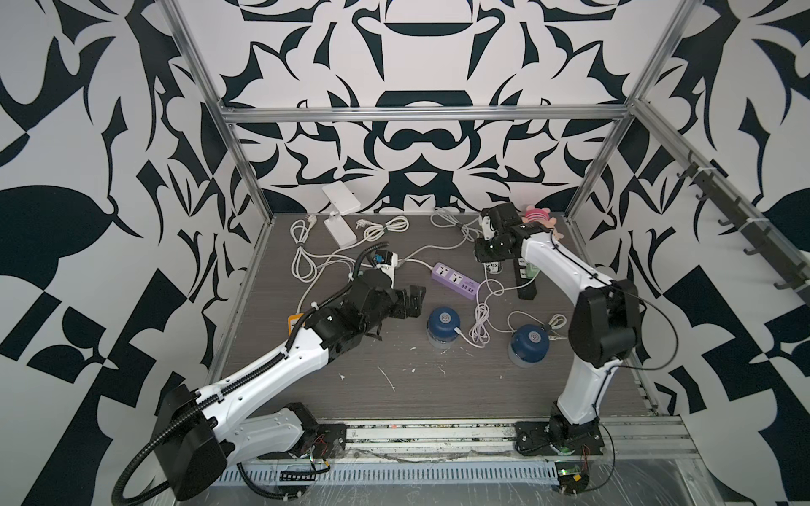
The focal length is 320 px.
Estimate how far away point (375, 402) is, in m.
0.819
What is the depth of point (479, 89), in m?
0.905
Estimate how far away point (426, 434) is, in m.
0.770
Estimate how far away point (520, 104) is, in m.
0.933
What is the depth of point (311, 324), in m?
0.538
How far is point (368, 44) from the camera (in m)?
0.810
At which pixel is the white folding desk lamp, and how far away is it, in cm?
(343, 203), 91.3 cm
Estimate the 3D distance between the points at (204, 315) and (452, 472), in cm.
75.9
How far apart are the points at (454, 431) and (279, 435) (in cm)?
40.7
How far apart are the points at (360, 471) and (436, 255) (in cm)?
64.6
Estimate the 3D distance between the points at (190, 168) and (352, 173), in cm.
46.7
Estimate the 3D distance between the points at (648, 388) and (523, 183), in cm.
72.4
